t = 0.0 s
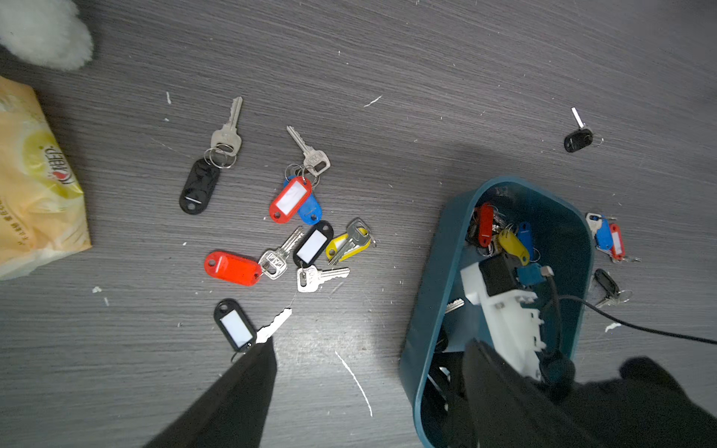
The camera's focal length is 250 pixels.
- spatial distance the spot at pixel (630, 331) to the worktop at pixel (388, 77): 482 mm
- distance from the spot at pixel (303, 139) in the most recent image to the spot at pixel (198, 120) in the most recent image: 92 mm
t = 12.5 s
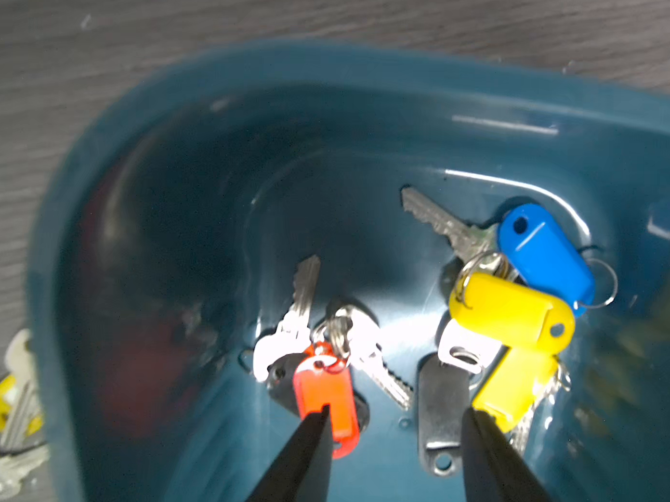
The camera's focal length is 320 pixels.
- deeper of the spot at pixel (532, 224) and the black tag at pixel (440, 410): the black tag at pixel (440, 410)
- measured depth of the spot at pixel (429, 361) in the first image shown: 205 mm
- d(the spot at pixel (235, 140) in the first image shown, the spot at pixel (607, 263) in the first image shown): 499 mm
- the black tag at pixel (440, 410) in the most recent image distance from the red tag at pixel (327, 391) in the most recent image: 48 mm
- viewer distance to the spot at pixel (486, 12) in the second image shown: 98 mm
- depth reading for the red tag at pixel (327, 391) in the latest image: 130 mm
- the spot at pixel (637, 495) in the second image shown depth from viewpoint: 90 mm
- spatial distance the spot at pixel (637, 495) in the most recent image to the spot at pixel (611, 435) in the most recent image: 17 mm
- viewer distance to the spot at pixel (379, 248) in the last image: 120 mm
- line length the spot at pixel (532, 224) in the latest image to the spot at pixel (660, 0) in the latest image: 81 mm
